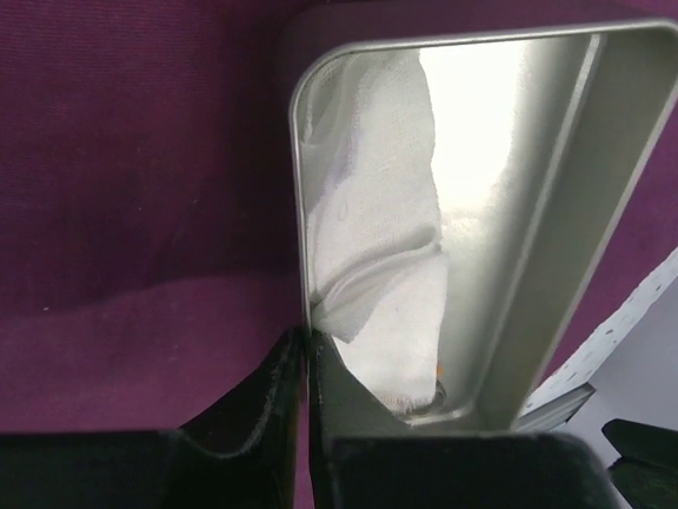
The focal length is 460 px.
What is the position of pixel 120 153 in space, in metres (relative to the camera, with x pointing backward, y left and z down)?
(-0.113, 0.055, -0.025)

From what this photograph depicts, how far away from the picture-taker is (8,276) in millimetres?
118

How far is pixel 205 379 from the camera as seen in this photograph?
0.612 feet

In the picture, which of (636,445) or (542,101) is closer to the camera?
(542,101)

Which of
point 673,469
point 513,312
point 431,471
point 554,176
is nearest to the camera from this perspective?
point 431,471

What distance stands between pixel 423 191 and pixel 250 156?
0.05m

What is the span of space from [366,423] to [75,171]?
0.299 feet

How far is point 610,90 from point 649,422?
60.3 cm

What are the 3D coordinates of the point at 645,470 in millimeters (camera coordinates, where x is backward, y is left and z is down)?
(-210, -141, 100)

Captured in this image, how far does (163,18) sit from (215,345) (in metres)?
0.12

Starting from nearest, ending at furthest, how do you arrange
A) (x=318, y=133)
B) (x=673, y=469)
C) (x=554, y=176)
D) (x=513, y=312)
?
1. (x=318, y=133)
2. (x=554, y=176)
3. (x=513, y=312)
4. (x=673, y=469)

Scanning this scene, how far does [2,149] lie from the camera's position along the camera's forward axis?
100 millimetres

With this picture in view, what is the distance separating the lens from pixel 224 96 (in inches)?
4.63

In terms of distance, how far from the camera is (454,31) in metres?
0.10

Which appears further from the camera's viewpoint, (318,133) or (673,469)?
(673,469)

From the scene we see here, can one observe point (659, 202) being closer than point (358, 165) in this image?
No

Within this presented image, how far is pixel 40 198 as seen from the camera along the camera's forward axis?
4.34 inches

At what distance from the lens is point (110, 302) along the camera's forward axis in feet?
0.46

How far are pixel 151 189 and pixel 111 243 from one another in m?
0.02

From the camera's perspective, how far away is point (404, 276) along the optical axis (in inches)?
5.65

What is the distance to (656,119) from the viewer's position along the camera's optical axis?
0.13 m

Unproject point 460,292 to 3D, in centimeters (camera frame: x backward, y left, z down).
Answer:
(-19.5, -5.2, 1.6)

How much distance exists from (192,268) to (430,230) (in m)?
0.08
